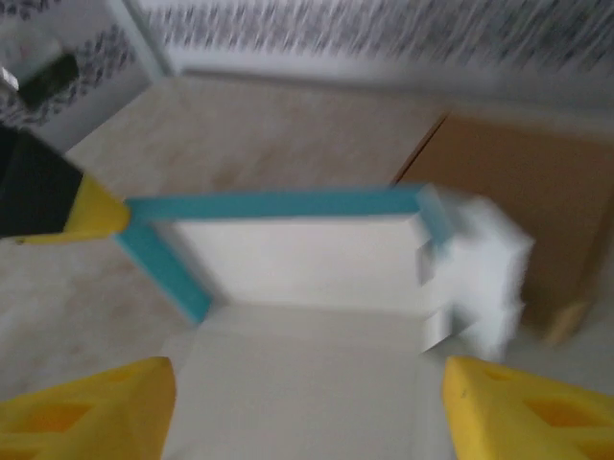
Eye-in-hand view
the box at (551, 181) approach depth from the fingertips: 7.6in.
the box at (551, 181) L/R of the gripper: Right.
